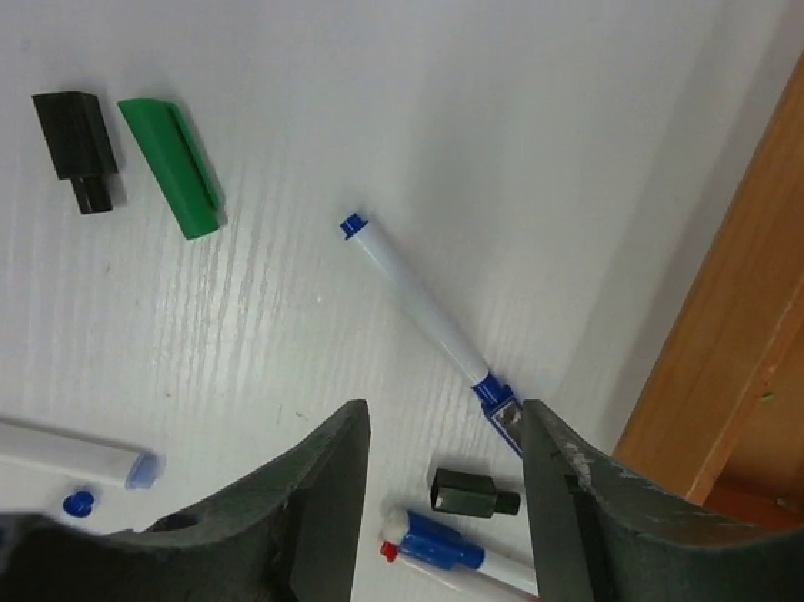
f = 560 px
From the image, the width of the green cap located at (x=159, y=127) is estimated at 1.5 cm.
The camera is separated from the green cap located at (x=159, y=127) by 15.9 cm.
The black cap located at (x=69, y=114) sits 15.4 cm from the camera.
